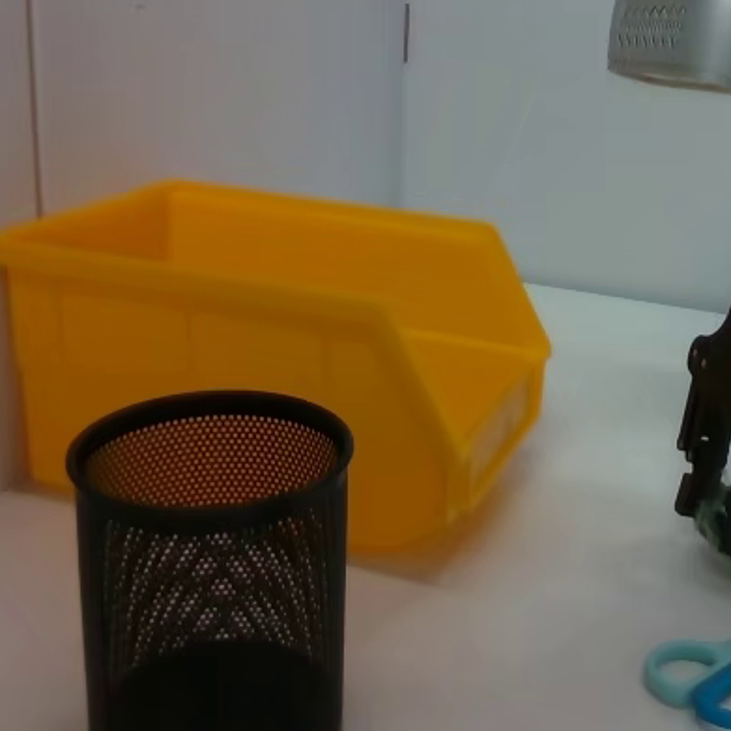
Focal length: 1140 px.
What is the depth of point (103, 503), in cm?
31.4
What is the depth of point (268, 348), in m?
0.459
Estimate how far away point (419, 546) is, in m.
0.497
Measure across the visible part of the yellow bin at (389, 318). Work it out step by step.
True size ≈ 23.9 cm
Edge pixels: (13, 333), (539, 403)
Size in the image = √((539 - 13)² + (403 - 333)²) = 531 px
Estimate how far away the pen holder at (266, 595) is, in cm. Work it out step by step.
True size ≈ 7.5 cm
Edge pixels: (79, 561), (344, 561)
Size in the image = 344 - 79 = 265 px
Depth = focal length · true size / size in the image = 1140 · 7.5 / 265 = 32.3 cm
